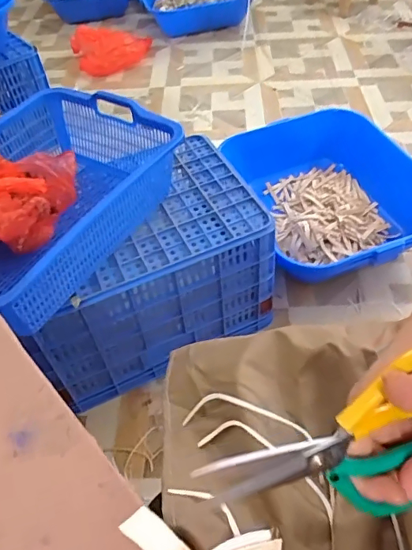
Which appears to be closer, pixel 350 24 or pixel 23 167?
pixel 23 167

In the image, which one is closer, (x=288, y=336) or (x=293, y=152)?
(x=288, y=336)

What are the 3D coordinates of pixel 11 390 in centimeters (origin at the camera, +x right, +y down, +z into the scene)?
(-17.1, 10.1, 42.1)

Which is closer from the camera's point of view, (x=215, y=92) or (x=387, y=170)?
(x=387, y=170)

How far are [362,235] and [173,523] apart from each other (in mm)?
1108

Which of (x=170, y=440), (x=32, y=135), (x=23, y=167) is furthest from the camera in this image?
(x=32, y=135)

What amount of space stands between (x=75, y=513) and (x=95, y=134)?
911 mm

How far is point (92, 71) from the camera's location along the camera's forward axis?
6.979 ft

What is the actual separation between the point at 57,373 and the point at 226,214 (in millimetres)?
492

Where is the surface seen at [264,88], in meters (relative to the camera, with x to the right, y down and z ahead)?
(0.255, -0.821, 1.986)

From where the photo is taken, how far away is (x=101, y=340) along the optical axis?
987 mm

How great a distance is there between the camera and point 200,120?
1896 mm

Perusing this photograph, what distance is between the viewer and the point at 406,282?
129.8 centimetres

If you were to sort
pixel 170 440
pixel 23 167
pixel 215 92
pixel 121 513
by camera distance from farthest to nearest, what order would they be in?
1. pixel 215 92
2. pixel 23 167
3. pixel 170 440
4. pixel 121 513

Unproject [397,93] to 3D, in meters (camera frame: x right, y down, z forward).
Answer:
(0.804, -0.762, 1.897)

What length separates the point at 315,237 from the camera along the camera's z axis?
1316 mm

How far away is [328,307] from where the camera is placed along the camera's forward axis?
1.285m

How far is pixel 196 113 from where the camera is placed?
1.920 m

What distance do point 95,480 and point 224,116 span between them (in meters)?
1.736

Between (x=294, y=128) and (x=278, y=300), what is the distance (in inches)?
23.06

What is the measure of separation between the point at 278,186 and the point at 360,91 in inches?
31.84

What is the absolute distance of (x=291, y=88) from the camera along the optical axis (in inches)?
77.81

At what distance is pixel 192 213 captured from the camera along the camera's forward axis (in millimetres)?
1014
